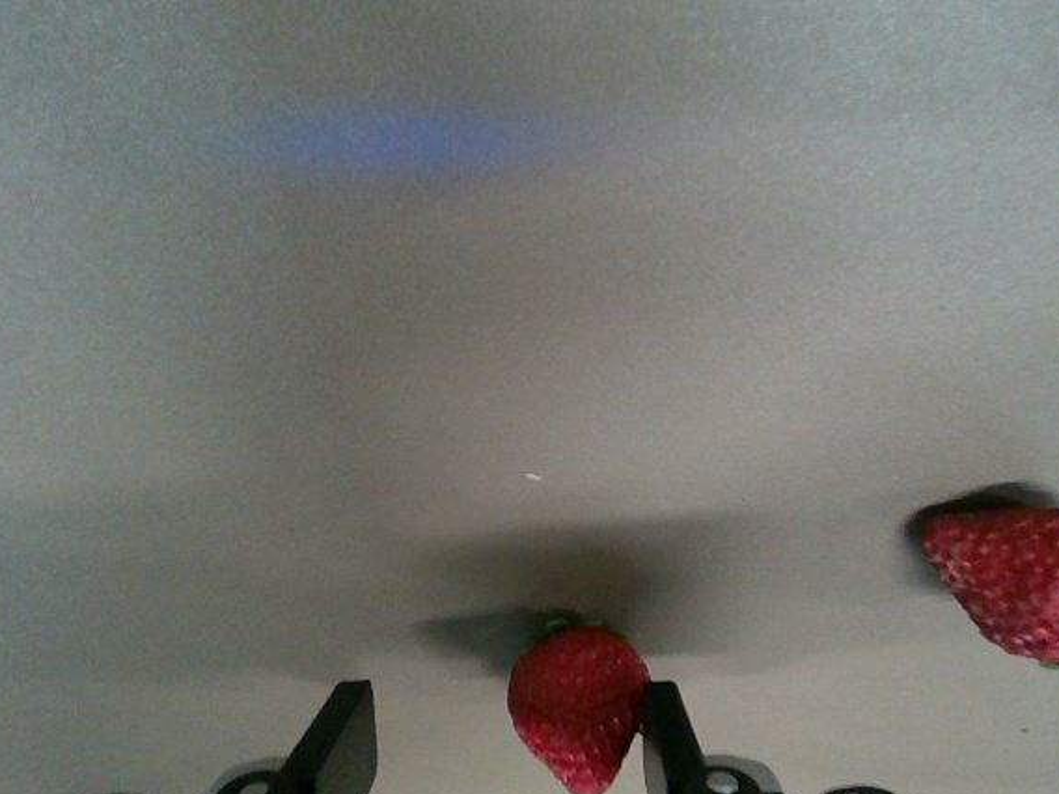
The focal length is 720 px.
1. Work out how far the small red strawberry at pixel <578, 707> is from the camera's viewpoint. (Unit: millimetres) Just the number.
146
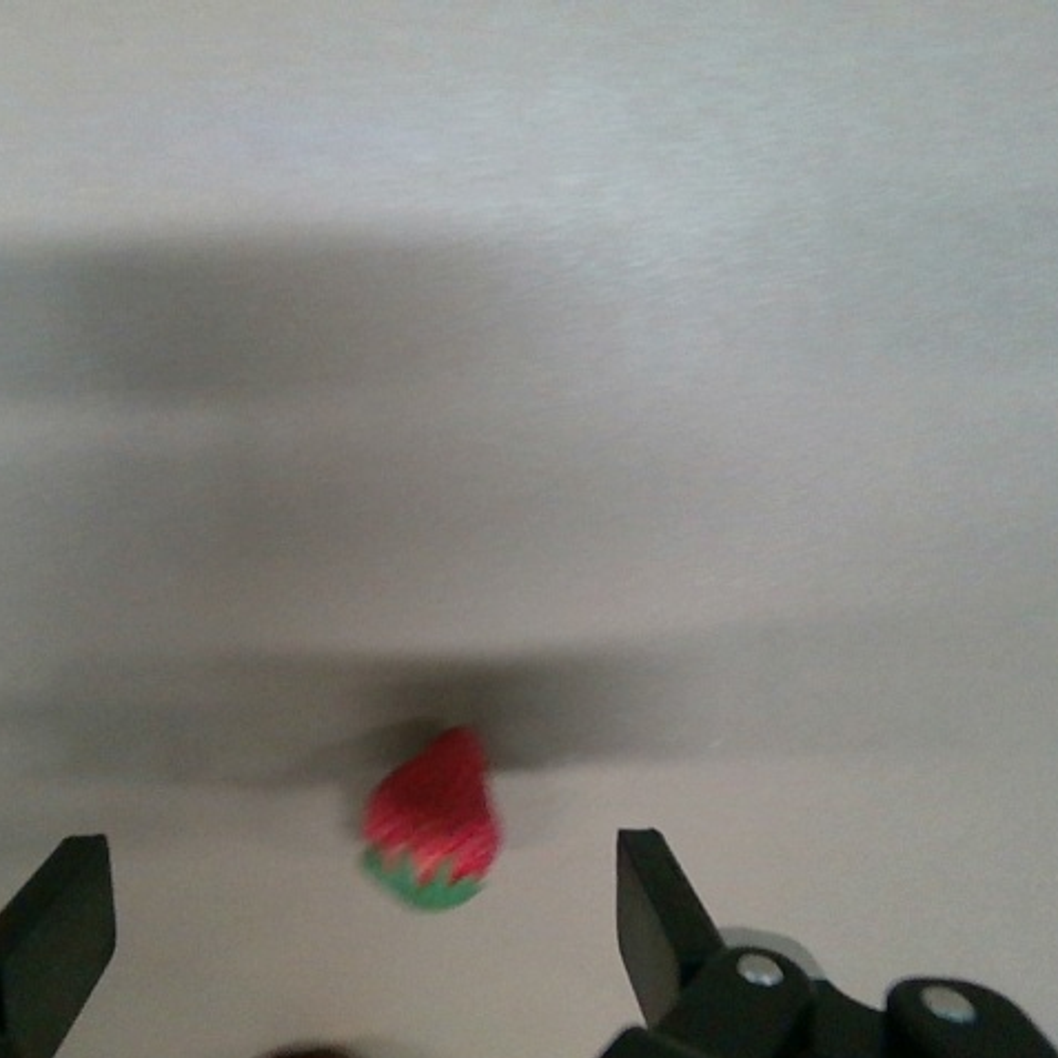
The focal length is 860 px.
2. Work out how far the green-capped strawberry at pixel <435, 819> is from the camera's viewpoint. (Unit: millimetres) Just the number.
183
